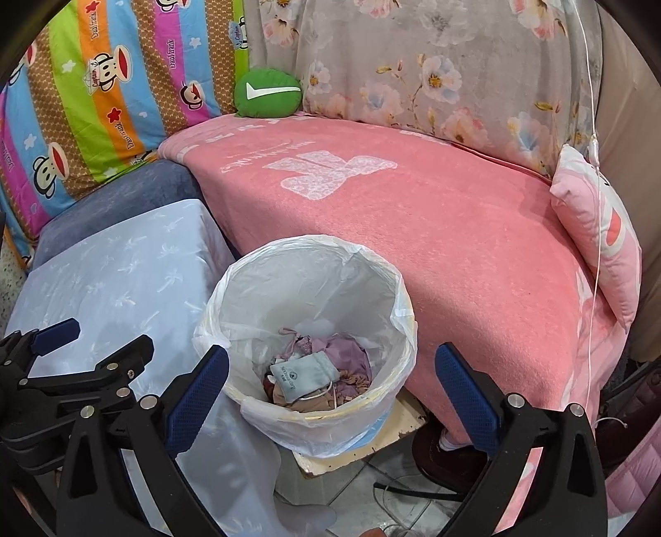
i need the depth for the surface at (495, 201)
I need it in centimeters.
44.5 cm
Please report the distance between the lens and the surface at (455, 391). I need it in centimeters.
9.0 cm
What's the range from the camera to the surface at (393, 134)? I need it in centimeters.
77.5 cm
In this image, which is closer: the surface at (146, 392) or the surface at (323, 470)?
the surface at (146, 392)
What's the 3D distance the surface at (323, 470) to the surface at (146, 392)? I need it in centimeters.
31.7 cm
